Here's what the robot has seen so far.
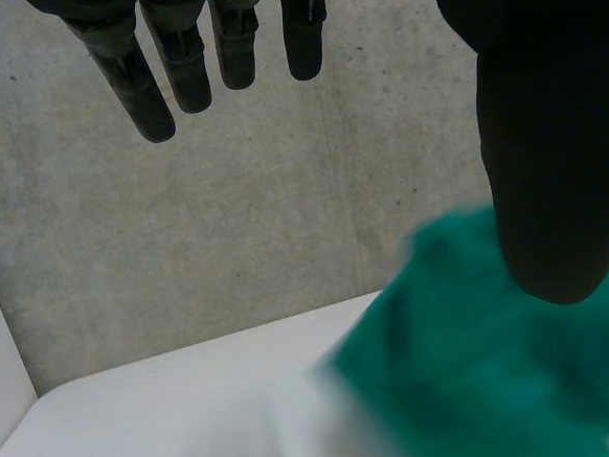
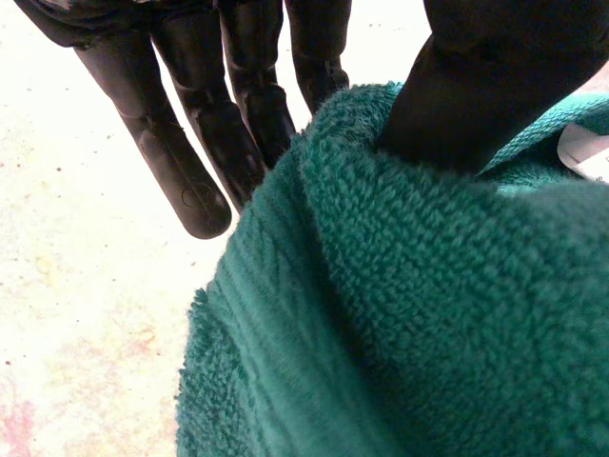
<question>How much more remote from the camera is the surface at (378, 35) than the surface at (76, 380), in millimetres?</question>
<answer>294</answer>
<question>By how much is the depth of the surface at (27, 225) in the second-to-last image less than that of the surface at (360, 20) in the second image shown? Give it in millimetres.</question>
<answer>249</answer>
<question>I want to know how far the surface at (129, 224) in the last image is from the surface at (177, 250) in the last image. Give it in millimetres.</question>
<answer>95</answer>
